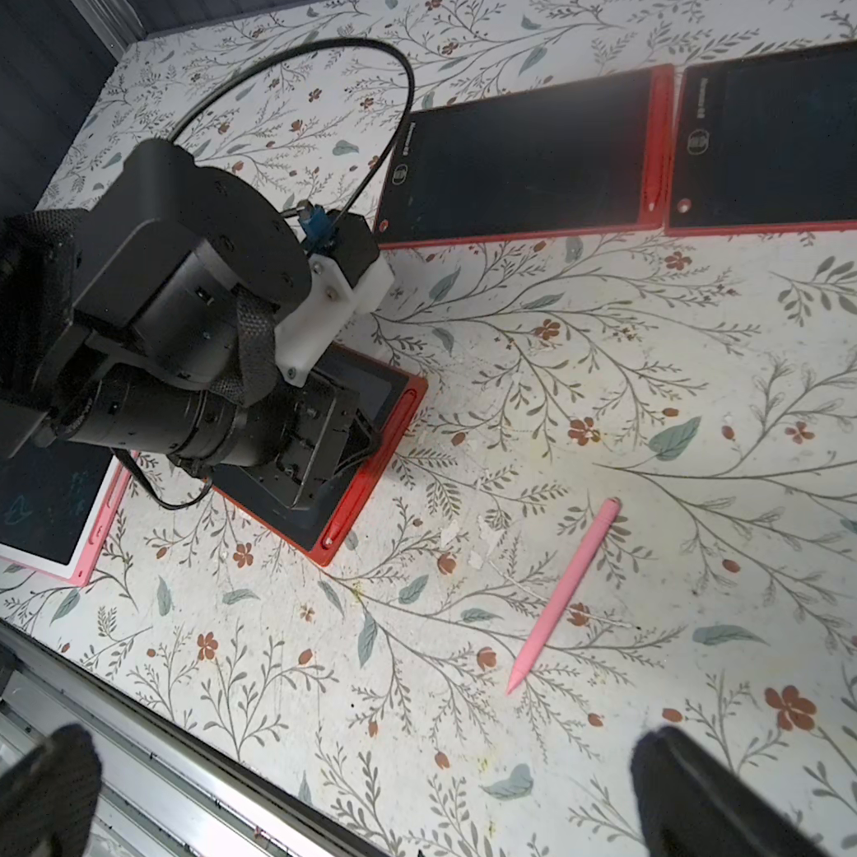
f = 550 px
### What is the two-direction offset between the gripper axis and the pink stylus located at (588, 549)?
12.1 cm right and 10.6 cm down

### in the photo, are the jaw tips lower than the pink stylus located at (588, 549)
yes

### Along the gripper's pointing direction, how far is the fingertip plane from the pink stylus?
19.8 cm

